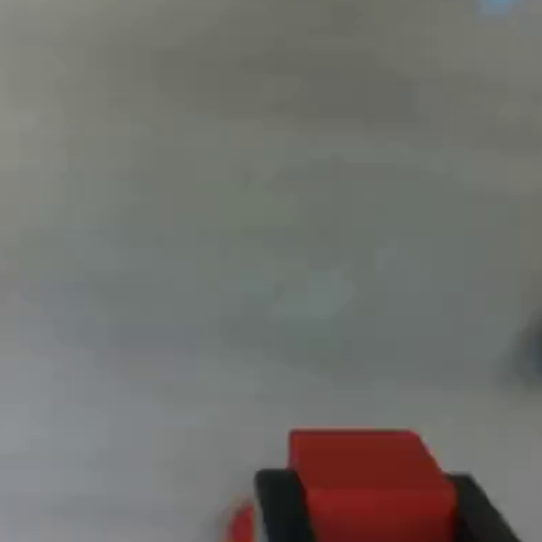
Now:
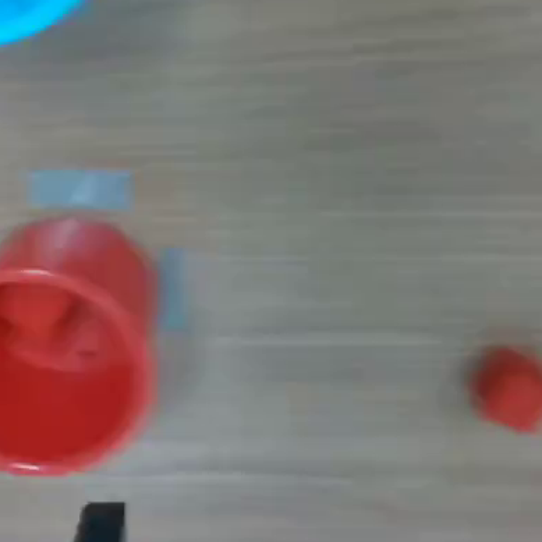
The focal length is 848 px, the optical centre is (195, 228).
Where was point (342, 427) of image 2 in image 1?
out of view
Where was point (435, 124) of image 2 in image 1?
[181, 281]
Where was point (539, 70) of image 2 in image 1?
[287, 240]
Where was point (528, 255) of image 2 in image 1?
[274, 421]
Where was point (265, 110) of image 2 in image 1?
[2, 246]
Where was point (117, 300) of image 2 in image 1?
out of view
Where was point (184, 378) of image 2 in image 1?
out of view
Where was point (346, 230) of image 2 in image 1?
[87, 377]
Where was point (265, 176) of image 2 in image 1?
[1, 313]
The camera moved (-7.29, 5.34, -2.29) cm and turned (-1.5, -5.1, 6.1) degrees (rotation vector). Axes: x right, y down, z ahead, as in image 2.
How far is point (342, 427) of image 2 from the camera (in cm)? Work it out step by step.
In image 1: out of view, so can't triangulate
Depth ≈ 41.6 cm
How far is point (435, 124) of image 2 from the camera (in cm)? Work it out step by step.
In image 1: (181, 281)
Lens distortion: small
Without the rotation = (181, 281) rotated by (1.5, 5.1, -6.1) degrees = (261, 256)
Parallax in x = 261 − 435 = -174 px
Pixels from centre = 261 − 195 = 66 px
Depth = (focal length × move right − pixels from centre × move ahead) ÷ parallax = (848 × (-7.29) − 66 × (-2.29)) ÷ (-174) = (-6181.92 − (-151.14)) ÷ (-174) = -6030.78 ÷ (-174) = 34.7 cm
